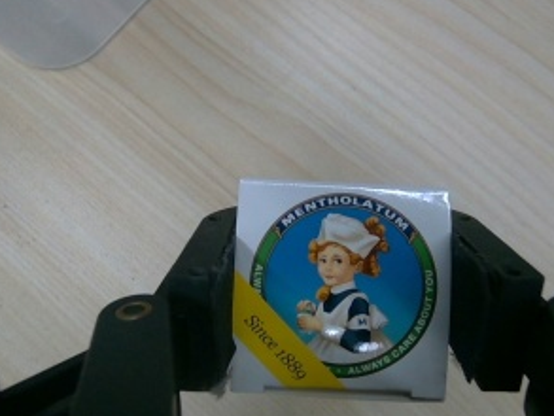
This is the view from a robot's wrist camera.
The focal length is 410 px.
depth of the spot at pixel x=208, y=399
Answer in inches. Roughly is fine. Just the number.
7
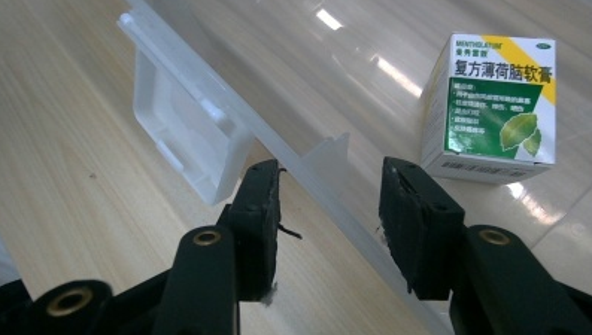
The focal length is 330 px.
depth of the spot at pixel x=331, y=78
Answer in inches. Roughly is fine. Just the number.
8
